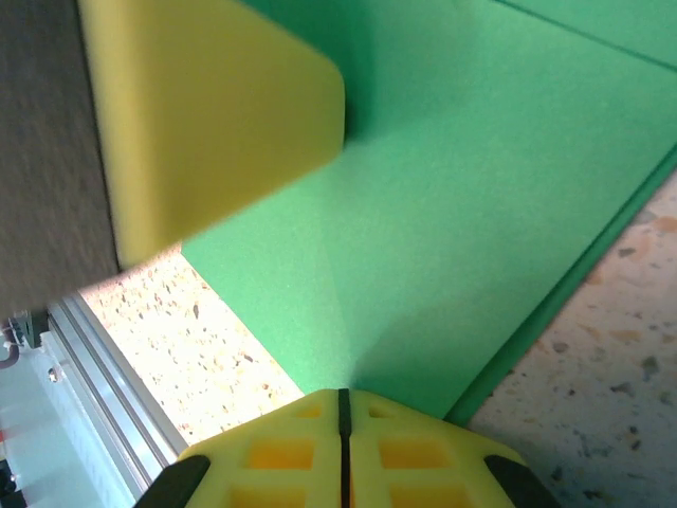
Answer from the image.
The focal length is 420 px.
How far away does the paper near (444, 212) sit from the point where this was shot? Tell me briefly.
The paper near (444, 212) lies at roughly 6.9 cm from the camera.
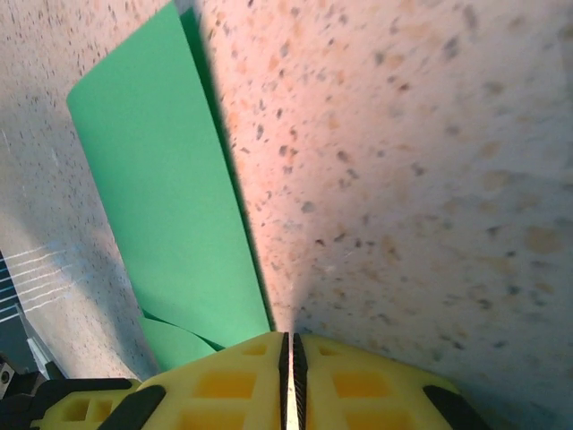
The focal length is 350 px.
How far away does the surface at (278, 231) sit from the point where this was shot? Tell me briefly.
The surface at (278, 231) lies at roughly 8.6 cm from the camera.
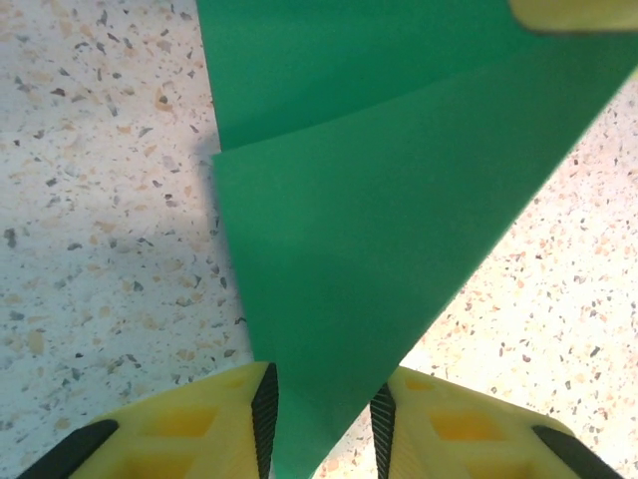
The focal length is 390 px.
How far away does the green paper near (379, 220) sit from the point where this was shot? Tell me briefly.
The green paper near (379, 220) lies at roughly 9.2 cm from the camera.
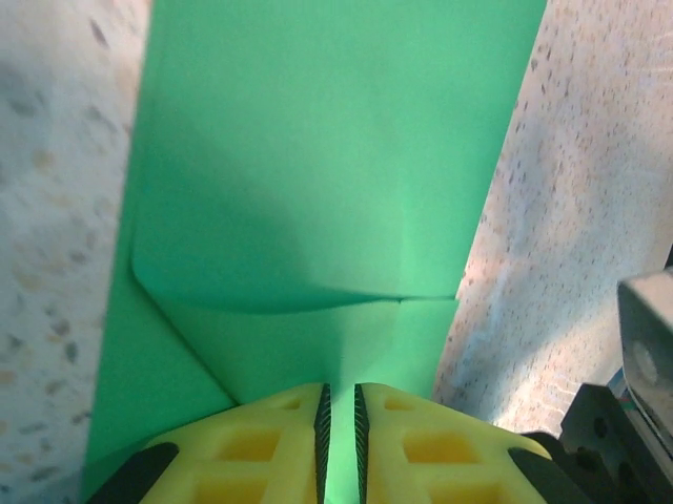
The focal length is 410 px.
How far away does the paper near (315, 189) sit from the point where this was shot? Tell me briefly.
The paper near (315, 189) lies at roughly 7.8 cm from the camera.
